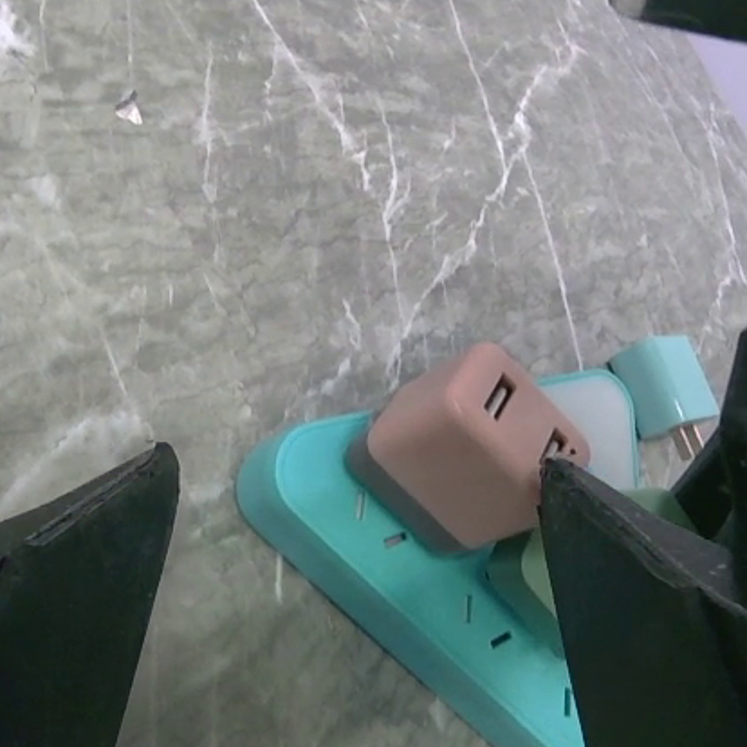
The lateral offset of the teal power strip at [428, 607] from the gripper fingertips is 18 mm right.
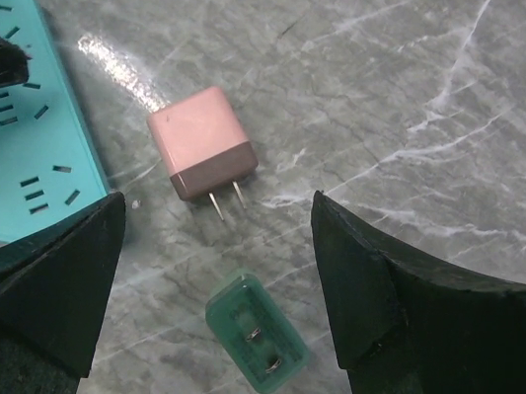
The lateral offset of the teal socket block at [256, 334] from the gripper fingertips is 16 mm right.
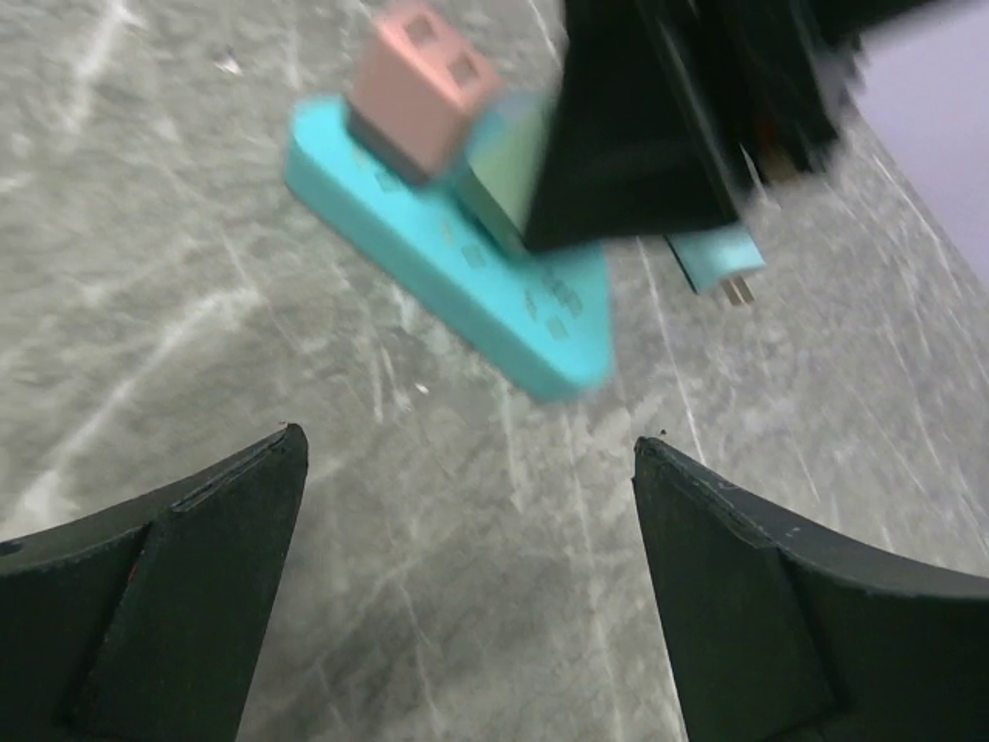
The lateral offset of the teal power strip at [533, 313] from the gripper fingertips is 21 mm right.
